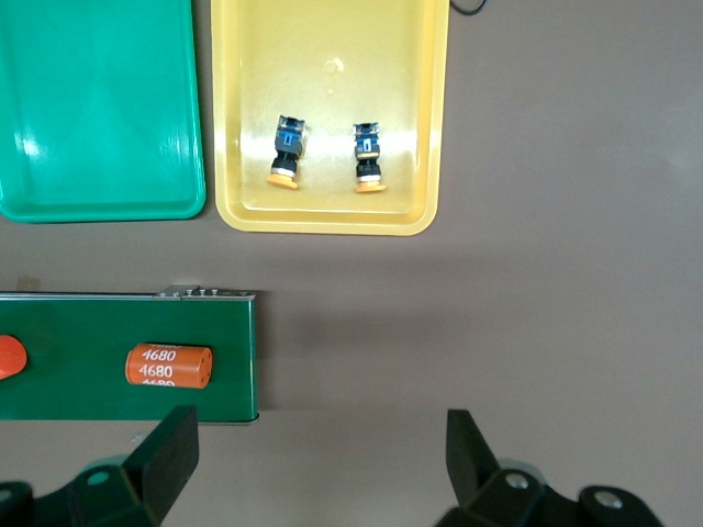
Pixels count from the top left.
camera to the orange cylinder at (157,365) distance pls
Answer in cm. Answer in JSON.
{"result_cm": 46.9}
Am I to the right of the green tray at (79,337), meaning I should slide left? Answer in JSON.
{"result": true}
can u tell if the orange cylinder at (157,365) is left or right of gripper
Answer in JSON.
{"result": "left"}
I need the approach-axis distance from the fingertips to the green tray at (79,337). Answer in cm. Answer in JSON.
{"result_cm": 32.3}
